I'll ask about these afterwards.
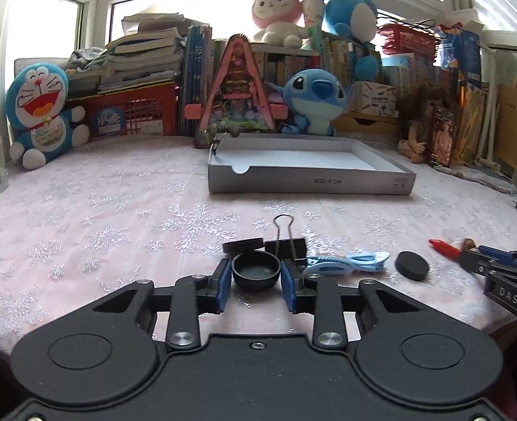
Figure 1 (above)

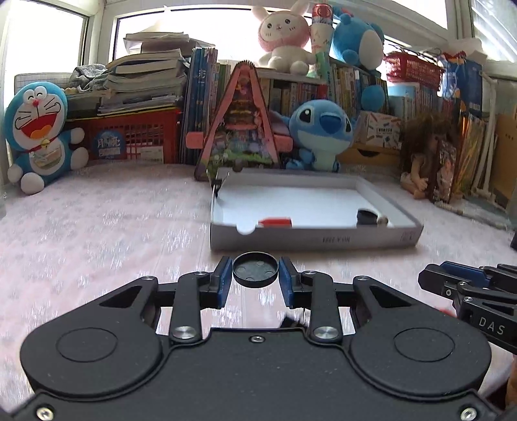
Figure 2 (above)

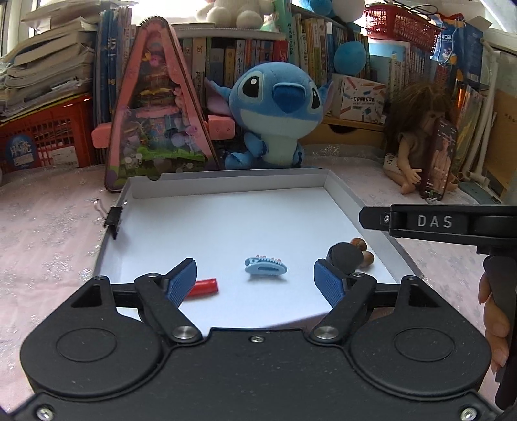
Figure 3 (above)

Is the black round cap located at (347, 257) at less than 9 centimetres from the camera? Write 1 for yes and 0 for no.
0

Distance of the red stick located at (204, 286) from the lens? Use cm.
around 20.0 centimetres

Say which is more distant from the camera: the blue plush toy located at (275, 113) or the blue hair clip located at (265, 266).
the blue plush toy

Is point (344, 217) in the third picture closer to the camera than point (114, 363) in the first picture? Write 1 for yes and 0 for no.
0

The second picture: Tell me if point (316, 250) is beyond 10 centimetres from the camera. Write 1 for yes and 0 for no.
1

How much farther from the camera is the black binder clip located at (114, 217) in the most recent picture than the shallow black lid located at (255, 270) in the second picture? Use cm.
6.3 centimetres

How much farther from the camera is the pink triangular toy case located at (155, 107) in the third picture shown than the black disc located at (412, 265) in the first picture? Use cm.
11.3 centimetres

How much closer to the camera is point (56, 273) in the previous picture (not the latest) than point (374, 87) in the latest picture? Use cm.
25.9 centimetres

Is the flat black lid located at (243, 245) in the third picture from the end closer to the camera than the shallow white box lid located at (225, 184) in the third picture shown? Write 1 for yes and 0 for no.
1

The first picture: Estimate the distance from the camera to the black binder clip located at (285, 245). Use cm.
around 19.5 centimetres

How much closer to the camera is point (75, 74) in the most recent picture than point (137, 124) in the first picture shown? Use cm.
29.2 centimetres

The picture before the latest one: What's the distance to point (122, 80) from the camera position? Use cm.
around 45.4 centimetres

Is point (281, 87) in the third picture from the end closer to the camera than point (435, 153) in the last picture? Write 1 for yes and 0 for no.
0

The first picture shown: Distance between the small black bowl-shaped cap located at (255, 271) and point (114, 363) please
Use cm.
around 13.0 centimetres

